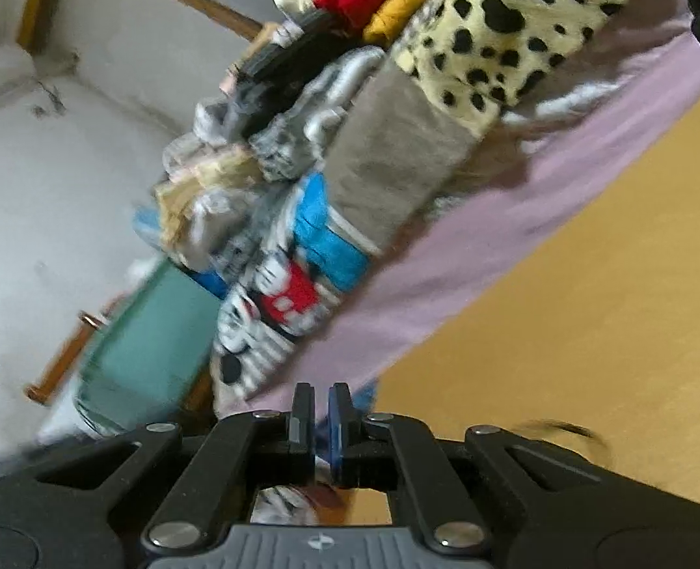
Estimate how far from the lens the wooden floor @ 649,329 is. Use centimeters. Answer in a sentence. Looking through the camera, the wooden floor @ 649,329 is about 26.8 cm away.
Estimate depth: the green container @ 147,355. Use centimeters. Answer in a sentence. From the viewpoint of this photo, the green container @ 147,355 is 125.7 cm away.
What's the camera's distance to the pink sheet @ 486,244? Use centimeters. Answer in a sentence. The pink sheet @ 486,244 appears at a camera distance of 51.3 cm.
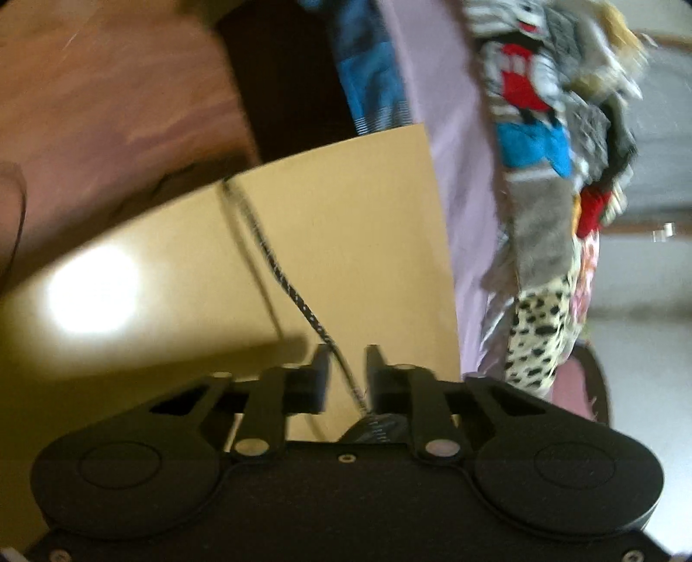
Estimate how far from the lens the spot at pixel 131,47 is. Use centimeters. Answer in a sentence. Looking through the camera, the spot at pixel 131,47 is about 30.5 cm away.
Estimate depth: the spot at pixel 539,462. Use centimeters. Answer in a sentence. From the viewpoint of this photo, the spot at pixel 539,462 is 4.6 cm away.
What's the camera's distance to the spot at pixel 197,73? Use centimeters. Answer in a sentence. The spot at pixel 197,73 appears at a camera distance of 41.8 cm.
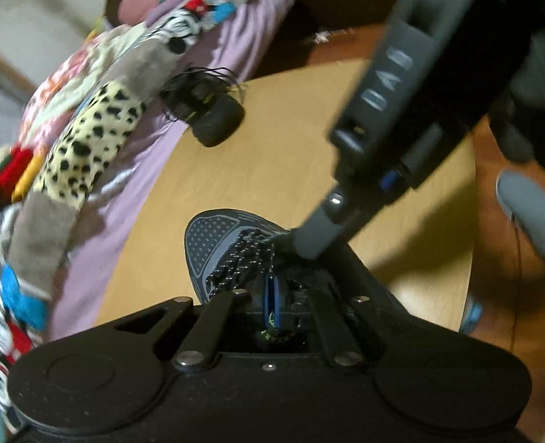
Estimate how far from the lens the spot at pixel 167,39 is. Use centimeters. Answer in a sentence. Looking through the camera, the spot at pixel 167,39 is about 53.3 cm away.
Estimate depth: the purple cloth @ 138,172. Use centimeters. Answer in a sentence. From the viewpoint of this photo, the purple cloth @ 138,172 is 51.7 cm away.
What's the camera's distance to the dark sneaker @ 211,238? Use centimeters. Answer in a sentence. The dark sneaker @ 211,238 appears at a camera distance of 23.1 cm.
